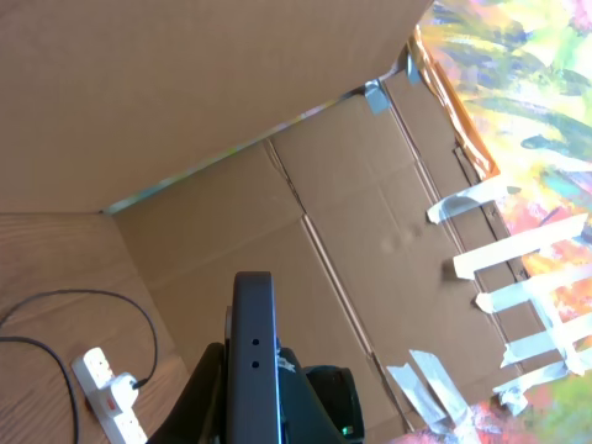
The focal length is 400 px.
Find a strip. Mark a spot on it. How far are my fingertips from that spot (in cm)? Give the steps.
Where the fingertips would meet: at (253, 364), depth ≈ 9.5 cm
Strip: at (529, 241), depth ≈ 93.6 cm
Ahead = object depth - fingertip depth = 93.6 - 9.5 = 84.1 cm
Right of the fingertips ≈ 64.2 cm
Down from the fingertips ≈ 1.0 cm
Straight-line distance = √(ahead² + right² + down²) = √(84.1² + 64.2² + 1.0²) = 105.8 cm
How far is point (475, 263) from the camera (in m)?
0.946
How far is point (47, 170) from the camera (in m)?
0.545
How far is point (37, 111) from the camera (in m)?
0.388
